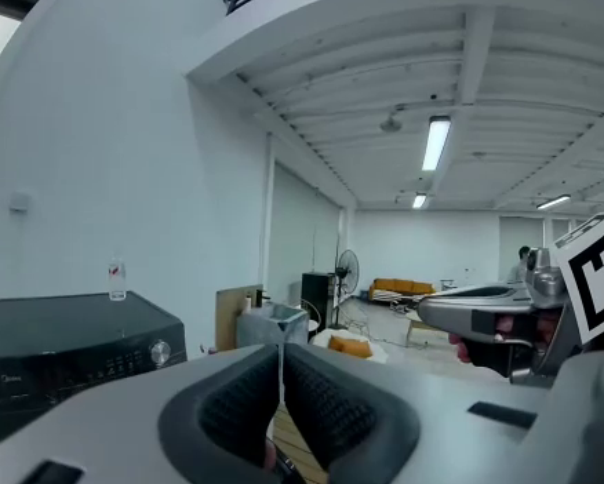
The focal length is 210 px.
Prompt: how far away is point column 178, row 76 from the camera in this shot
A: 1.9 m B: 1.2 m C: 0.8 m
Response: B

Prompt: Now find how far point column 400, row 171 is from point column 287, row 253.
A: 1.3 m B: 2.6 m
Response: B

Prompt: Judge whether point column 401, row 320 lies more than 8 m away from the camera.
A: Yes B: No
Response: B

